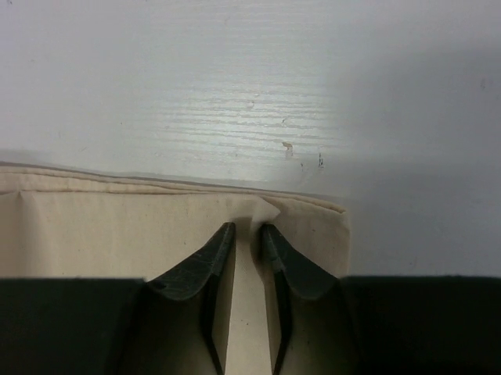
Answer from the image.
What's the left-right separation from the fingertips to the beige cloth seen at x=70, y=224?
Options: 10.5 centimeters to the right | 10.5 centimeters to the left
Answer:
10.5 centimeters to the left
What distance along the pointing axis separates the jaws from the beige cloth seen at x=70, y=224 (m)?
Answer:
0.020 meters.
